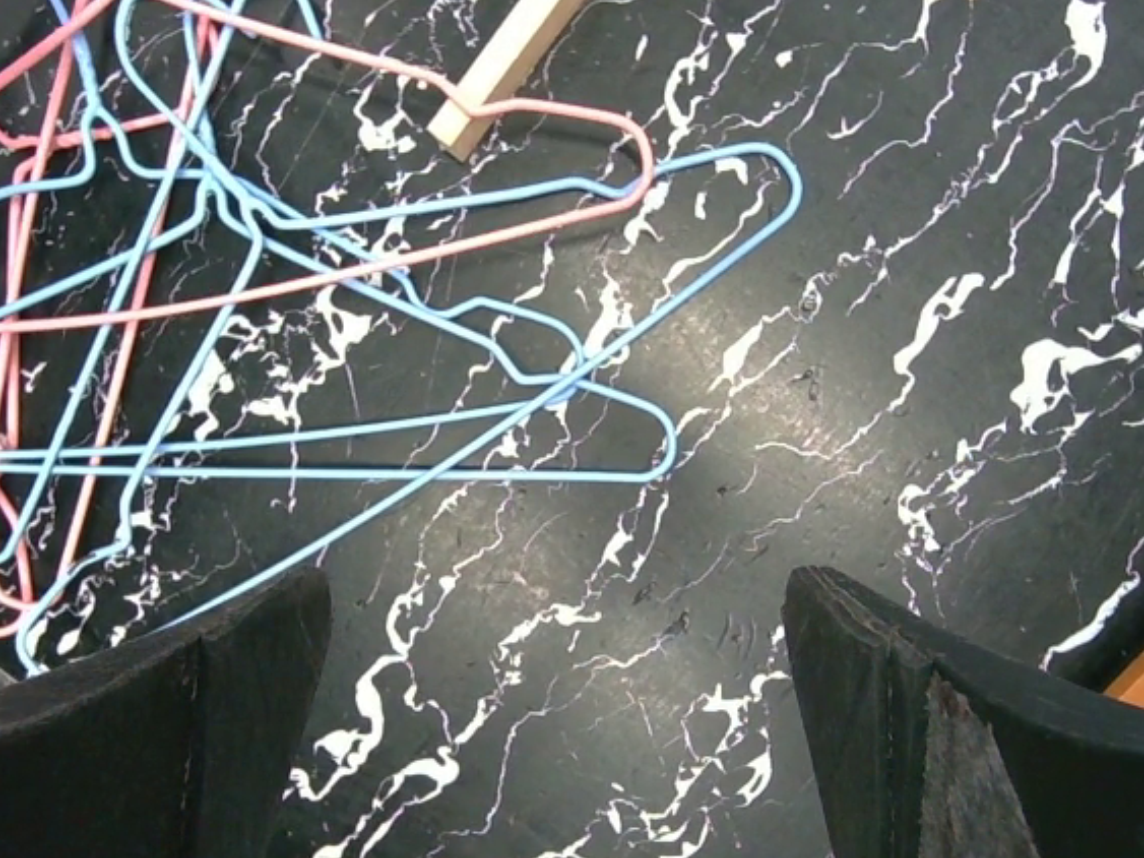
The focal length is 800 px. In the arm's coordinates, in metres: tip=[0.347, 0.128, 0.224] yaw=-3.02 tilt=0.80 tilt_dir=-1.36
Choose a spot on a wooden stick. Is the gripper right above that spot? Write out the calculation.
Wooden stick: pixel (506, 53)
Spot straight below the gripper: (612, 486)
Offset right in the picture ≈ -0.040 m
Offset up in the picture ≈ 0.173 m
Picture right, in the arm's axes = (cos(yaw), sin(yaw)) = (cos(-3.02), sin(-3.02)) = (-0.993, -0.121)
Picture up, in the arm's axes = (-sin(yaw), cos(yaw)) = (0.121, -0.993)
Move = offset right × picture right + offset up × picture up = -0.040 × (-0.993, -0.121) + 0.173 × (0.121, -0.993) = (0.061, -0.167) m
Goal = tip + move = (0.347, 0.128) + (0.061, -0.167) = (0.408, -0.039) m
Distance to move = √(0.061² + (-0.167)²) = 0.178 m
Lined up (within 0.02 m)? 0.178 ≥ 0.02, so no
